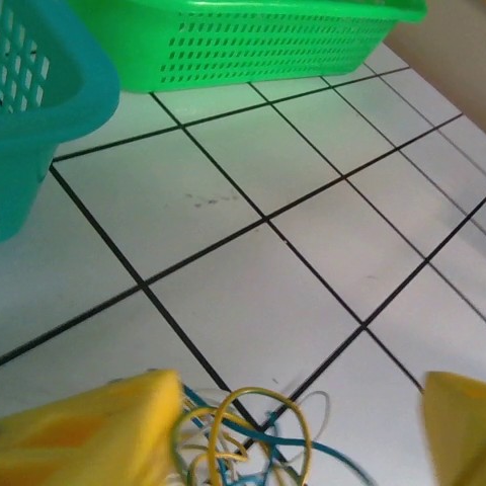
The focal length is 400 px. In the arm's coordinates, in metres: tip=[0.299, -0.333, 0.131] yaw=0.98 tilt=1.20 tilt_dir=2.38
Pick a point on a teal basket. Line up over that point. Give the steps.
Teal basket: pixel (45, 81)
Going straight down, the gripper lands at: (192, 478)
Error right in the image ≈ -0.102 m
Error up in the image ≈ 0.123 m
Image right, in the arm's axes = (cos(yaw), sin(yaw)) = (cos(0.98), sin(0.98)) = (0.557, 0.830)
Image up, in the arm's axes = (-sin(yaw), cos(yaw)) = (-0.830, 0.557)
Move = error right × image right + error up × image up = -0.102 × (0.557, 0.830) + 0.123 × (-0.830, 0.557) = (-0.159, -0.016) m
Goal = tip + move = (0.299, -0.333) + (-0.159, -0.016) = (0.140, -0.349) m
Distance to move = √((-0.159)² + (-0.016)²) = 0.160 m
Lined up already (within 0.02 m)? 0.160 ≥ 0.02, so no
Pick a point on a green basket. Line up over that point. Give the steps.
Green basket: pixel (164, 45)
Going straight down, the gripper lands at: (192, 478)
Error right in the image ≈ -0.073 m
Error up in the image ≈ 0.239 m
Image right, in the arm's axes = (cos(yaw), sin(yaw)) = (cos(0.98), sin(0.98)) = (0.557, 0.830)
Image up, in the arm's axes = (-sin(yaw), cos(yaw)) = (-0.830, 0.557)
Move = error right × image right + error up × image up = -0.073 × (0.557, 0.830) + 0.239 × (-0.830, 0.557) = (-0.239, 0.073) m
Goal = tip + move = (0.299, -0.333) + (-0.239, 0.073) = (0.060, -0.260) m
Distance to move = √((-0.239)² + 0.073²) = 0.250 m
Lined up already (within 0.02 m)? 0.250 ≥ 0.02, so no
